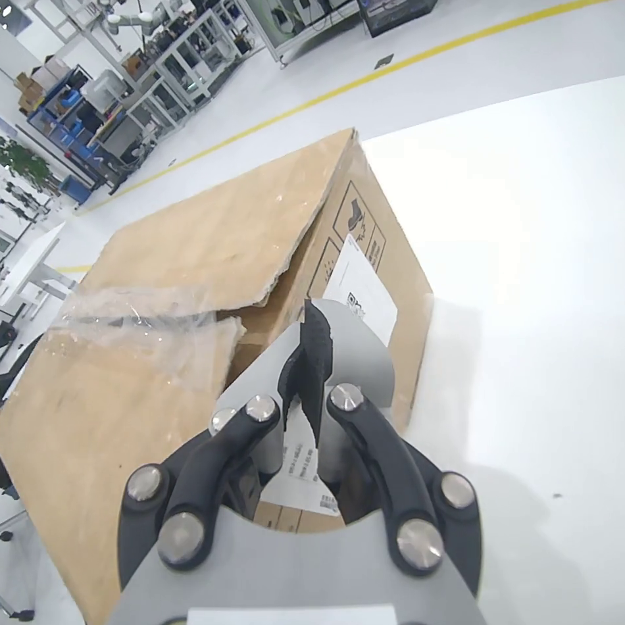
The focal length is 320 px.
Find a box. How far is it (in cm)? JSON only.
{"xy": [271, 250], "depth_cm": 14.2}
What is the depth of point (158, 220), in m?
0.260
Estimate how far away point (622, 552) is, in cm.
14.2
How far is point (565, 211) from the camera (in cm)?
24.3
